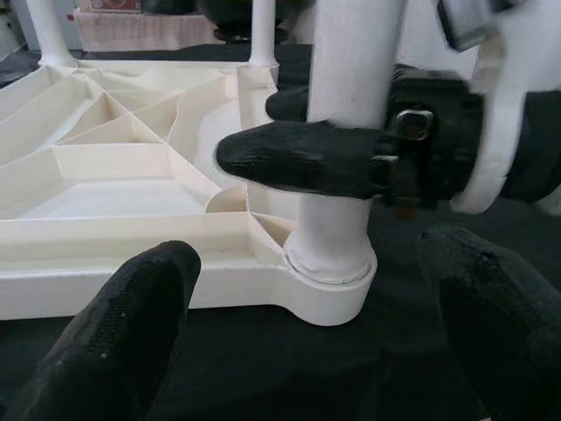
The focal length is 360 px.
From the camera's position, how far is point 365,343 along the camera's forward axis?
200mm

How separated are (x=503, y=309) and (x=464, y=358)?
0.057 ft

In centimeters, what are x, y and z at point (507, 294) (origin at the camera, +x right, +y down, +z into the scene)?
(4.2, 1.5, 6.8)

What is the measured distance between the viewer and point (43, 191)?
0.274 meters

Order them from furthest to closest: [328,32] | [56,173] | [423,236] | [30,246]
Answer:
[56,173], [30,246], [328,32], [423,236]

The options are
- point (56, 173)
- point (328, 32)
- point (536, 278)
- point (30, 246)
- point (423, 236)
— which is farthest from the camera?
point (56, 173)

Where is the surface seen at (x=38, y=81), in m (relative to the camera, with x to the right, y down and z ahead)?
(-0.309, -0.168, 0.438)

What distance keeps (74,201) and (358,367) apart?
23.3 cm

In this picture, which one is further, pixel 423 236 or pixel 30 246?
pixel 30 246

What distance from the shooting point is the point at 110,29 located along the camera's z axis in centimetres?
115.4

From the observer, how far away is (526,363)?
0.204ft

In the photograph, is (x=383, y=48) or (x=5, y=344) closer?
(x=383, y=48)

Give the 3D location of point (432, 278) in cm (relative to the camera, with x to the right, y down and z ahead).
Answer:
(3.8, 1.6, 9.1)

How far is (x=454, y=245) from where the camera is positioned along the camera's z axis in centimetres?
8.6

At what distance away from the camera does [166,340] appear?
0.237 ft

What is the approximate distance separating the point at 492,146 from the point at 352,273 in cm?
9.9

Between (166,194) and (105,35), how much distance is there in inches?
45.66

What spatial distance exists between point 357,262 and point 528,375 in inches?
5.38

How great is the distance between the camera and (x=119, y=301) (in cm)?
6.8

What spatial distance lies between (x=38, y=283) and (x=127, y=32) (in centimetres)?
126.2

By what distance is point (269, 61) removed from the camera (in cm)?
57.8

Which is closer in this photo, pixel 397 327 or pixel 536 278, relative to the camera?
pixel 536 278

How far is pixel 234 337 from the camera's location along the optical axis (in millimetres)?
196
